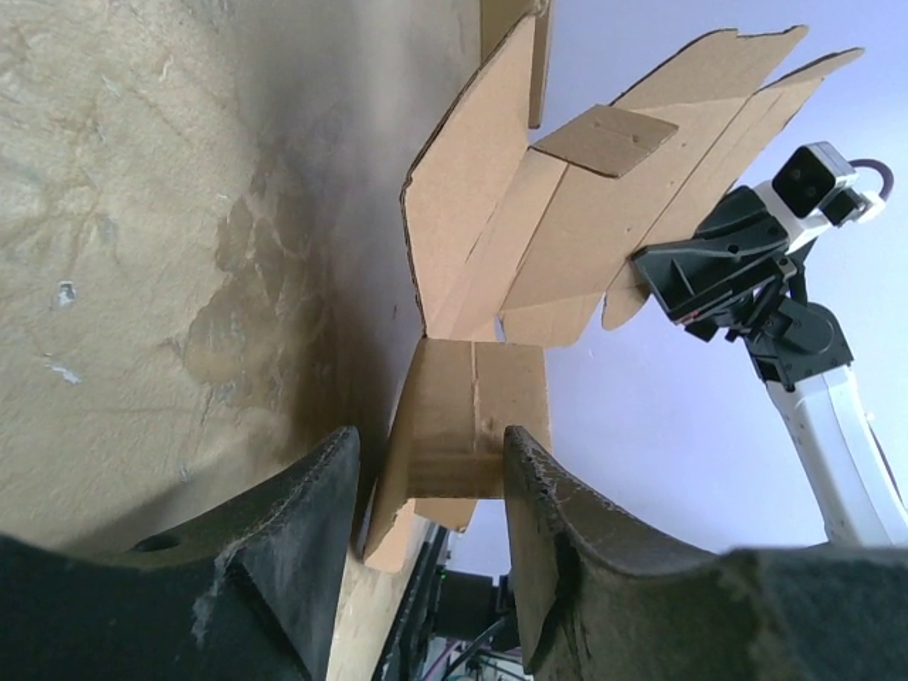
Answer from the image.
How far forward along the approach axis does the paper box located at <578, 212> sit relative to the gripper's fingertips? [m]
0.177m forward.
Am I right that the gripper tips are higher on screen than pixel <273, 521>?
Yes.
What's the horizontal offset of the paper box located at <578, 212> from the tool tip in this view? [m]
Best guess: 0.074m right.
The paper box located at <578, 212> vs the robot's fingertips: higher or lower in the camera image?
In the camera image, the paper box located at <578, 212> appears higher than the robot's fingertips.
